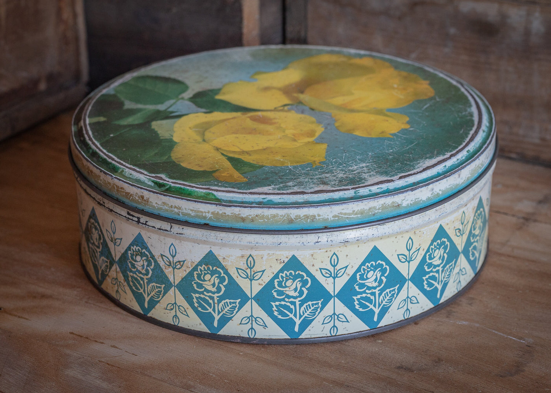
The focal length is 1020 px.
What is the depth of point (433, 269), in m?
0.572
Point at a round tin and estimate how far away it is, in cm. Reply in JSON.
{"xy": [285, 191], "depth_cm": 53.8}
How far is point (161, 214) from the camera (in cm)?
54.6
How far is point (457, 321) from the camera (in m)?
0.586
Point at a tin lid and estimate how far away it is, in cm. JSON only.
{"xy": [283, 138], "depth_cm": 59.7}
